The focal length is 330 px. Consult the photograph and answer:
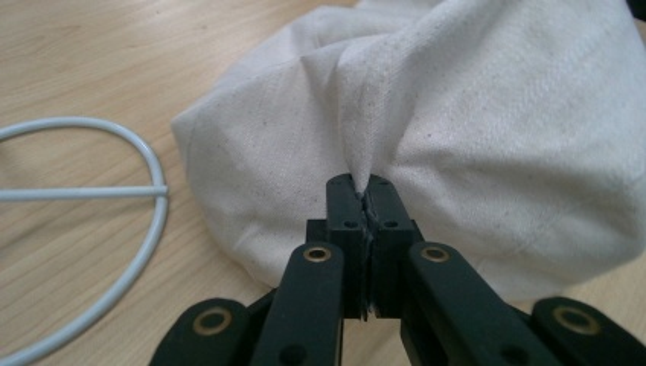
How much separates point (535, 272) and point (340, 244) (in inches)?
3.21

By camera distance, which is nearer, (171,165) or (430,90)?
(430,90)

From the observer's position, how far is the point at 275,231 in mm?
125

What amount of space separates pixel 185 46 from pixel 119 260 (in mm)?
168

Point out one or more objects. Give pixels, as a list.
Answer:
- bag (488, 138)

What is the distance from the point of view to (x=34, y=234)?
0.513 ft

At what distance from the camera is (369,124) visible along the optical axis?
3.99 inches

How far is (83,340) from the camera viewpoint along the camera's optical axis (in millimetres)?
132

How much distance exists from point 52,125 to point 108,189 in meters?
0.08

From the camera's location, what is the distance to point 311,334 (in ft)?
0.17

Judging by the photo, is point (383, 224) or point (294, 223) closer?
point (383, 224)

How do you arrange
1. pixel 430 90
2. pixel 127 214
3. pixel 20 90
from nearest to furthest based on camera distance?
pixel 430 90, pixel 127 214, pixel 20 90

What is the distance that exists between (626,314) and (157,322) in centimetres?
20.8

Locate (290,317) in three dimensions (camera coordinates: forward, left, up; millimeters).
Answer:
(55, 5, -23)

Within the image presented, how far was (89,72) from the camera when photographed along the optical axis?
224mm

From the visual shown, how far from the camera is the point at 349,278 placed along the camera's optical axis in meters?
0.08

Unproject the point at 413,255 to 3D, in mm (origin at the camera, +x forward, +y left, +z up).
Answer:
(71, -20, -16)

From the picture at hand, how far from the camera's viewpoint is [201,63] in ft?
0.78
